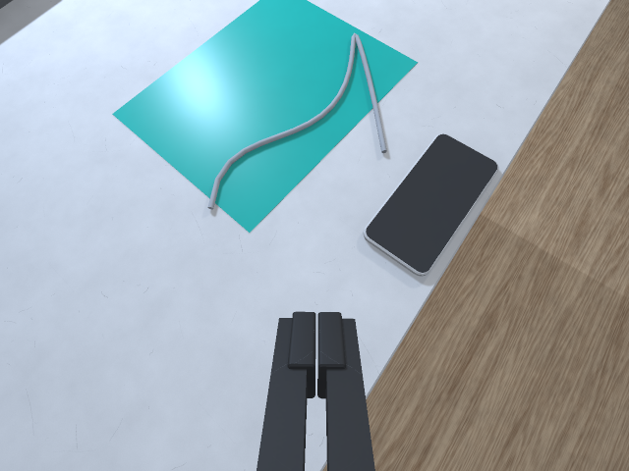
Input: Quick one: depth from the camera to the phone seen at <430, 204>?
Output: Looks like 315 mm.
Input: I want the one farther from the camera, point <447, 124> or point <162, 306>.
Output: Point <447, 124> lies farther out.
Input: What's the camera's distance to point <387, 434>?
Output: Depth: 1048 mm.
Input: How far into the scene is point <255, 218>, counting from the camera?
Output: It's roughly 328 mm from the lens.
